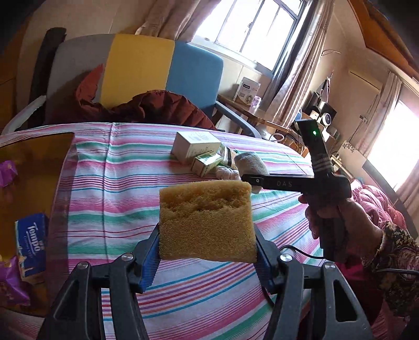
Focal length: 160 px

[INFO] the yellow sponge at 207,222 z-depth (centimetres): 10.7
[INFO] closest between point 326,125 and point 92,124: point 92,124
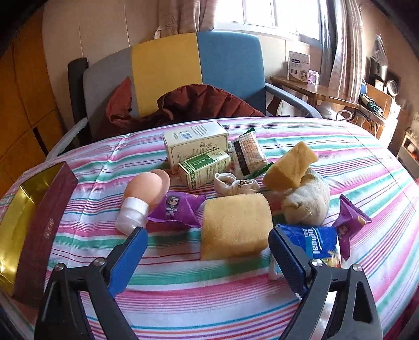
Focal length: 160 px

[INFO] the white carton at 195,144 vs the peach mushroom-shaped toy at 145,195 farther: white carton
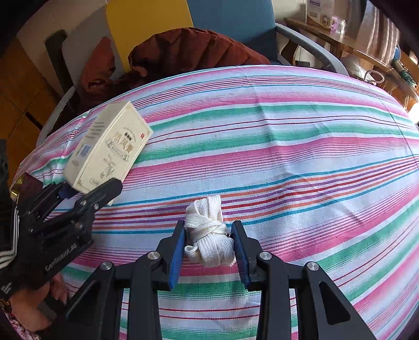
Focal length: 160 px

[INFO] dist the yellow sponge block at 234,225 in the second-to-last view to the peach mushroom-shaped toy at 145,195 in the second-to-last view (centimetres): 10.3
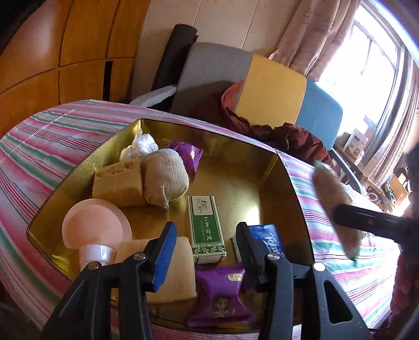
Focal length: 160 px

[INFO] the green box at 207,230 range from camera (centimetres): 14.9
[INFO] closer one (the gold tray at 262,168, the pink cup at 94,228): pink cup
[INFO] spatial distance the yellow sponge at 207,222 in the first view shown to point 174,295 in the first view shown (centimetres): 10.3
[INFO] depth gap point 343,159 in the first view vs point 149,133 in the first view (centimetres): 165.7
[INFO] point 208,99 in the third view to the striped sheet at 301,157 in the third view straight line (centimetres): 13.7
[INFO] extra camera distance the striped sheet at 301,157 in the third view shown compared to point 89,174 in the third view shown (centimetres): 2.5
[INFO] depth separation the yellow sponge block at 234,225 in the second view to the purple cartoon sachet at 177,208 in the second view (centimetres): 2.2
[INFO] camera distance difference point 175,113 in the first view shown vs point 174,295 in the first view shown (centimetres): 45.2
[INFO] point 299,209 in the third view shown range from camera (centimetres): 12.1
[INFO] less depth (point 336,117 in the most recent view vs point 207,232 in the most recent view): point 207,232 in the most recent view
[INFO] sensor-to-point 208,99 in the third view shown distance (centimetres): 19.4
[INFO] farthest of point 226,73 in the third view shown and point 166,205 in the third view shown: point 226,73 in the third view shown
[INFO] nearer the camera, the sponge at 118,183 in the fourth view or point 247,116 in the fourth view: sponge at 118,183 in the fourth view
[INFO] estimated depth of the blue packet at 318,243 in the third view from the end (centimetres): 12.2
